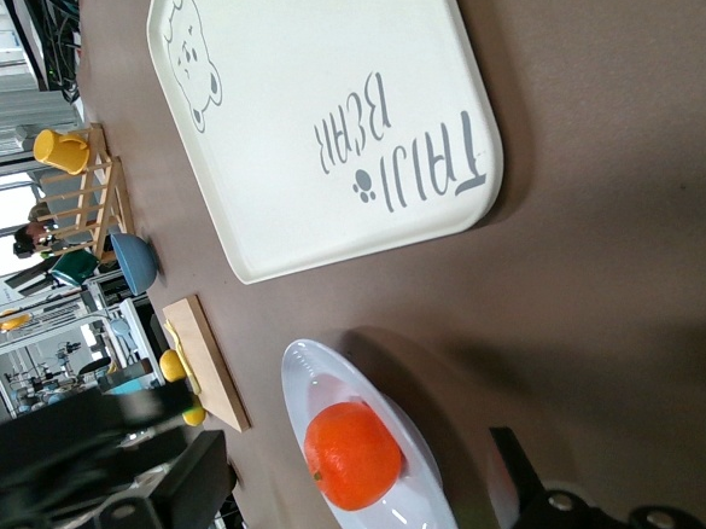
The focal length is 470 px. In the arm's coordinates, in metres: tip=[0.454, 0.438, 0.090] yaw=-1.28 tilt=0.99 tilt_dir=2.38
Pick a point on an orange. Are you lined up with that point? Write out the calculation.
Orange: at (353, 452)
Where the gripper would land, going straight down: (525, 334)
Error right in the picture ≈ -0.085 m
Error up in the picture ≈ -0.134 m
Picture right, in the arm's axes = (cos(yaw), sin(yaw)) = (cos(-1.28), sin(-1.28)) = (0.287, -0.958)
Picture up, in the arm's axes = (-sin(yaw), cos(yaw)) = (0.958, 0.287)
Move = error right × picture right + error up × picture up = -0.085 × (0.287, -0.958) + (-0.134) × (0.958, 0.287) = (-0.153, 0.043) m
New position = tip + move = (0.454, 0.438) + (-0.153, 0.043) = (0.301, 0.481) m
Length of the move = √((-0.153)² + 0.043²) = 0.159 m
Lined up (within 0.02 m)? 0.159 ≥ 0.02, so no
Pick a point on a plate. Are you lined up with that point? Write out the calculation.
Plate: at (412, 519)
Where the gripper would land, going straight down: (525, 334)
Error right in the picture ≈ -0.059 m
Error up in the picture ≈ -0.213 m
Picture right, in the arm's axes = (cos(yaw), sin(yaw)) = (cos(-1.28), sin(-1.28)) = (0.287, -0.958)
Picture up, in the arm's axes = (-sin(yaw), cos(yaw)) = (0.958, 0.287)
Move = error right × picture right + error up × picture up = -0.059 × (0.287, -0.958) + (-0.213) × (0.958, 0.287) = (-0.221, -0.005) m
New position = tip + move = (0.454, 0.438) + (-0.221, -0.005) = (0.233, 0.433) m
Length of the move = √((-0.221)² + (-0.005)²) = 0.221 m
Lined up (within 0.02 m)? 0.221 ≥ 0.02, so no
